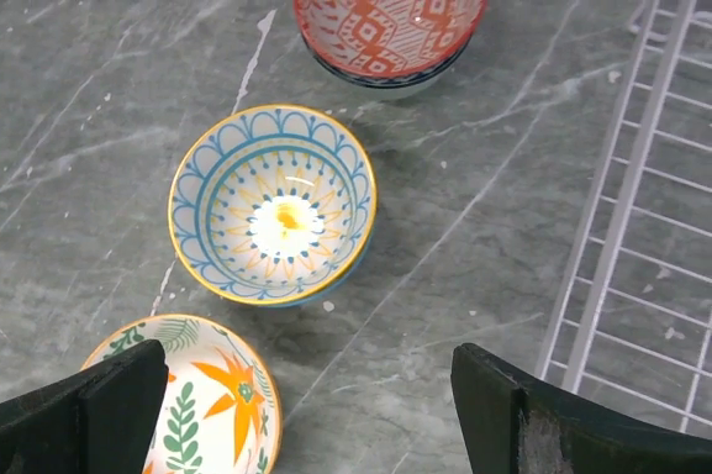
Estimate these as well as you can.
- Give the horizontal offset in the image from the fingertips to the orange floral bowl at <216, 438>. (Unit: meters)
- That's 0.066 meters left.
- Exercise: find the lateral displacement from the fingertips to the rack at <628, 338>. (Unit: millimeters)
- Best guess: 204 millimeters right.
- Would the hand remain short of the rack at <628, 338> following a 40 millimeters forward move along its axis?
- Yes.
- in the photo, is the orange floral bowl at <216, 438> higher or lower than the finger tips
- In the photo, the orange floral bowl at <216, 438> appears lower than the finger tips.
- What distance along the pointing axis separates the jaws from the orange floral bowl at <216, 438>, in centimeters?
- 4.0 centimeters more.
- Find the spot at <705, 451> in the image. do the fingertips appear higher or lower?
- In the image, the fingertips appear higher than the spot at <705, 451>.
